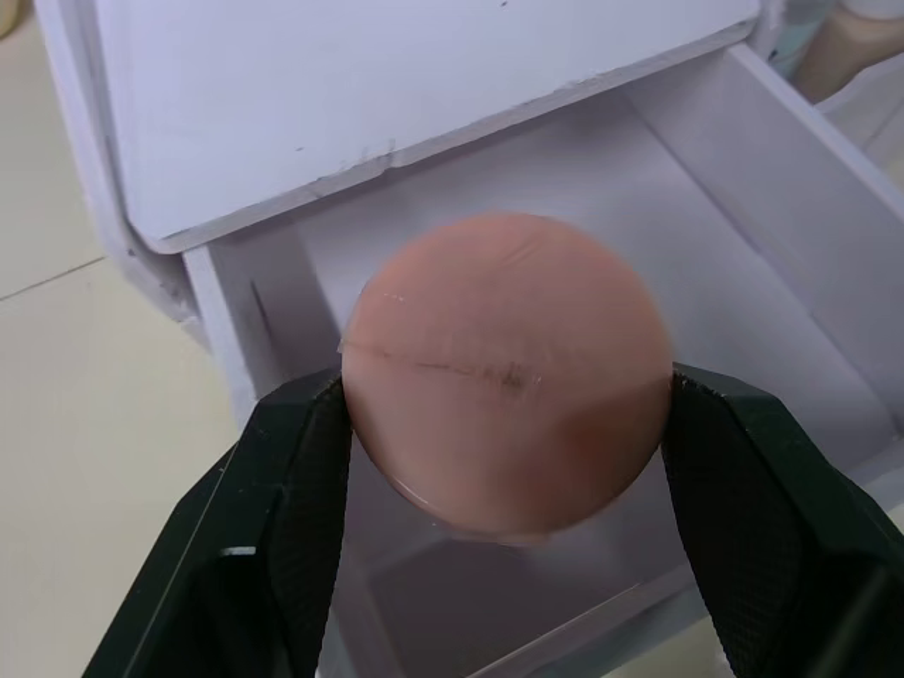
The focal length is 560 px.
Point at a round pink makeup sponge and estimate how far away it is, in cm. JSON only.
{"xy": [504, 375], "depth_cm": 9.2}
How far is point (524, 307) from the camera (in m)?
0.10
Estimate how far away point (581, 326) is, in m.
0.10
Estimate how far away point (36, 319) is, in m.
0.26
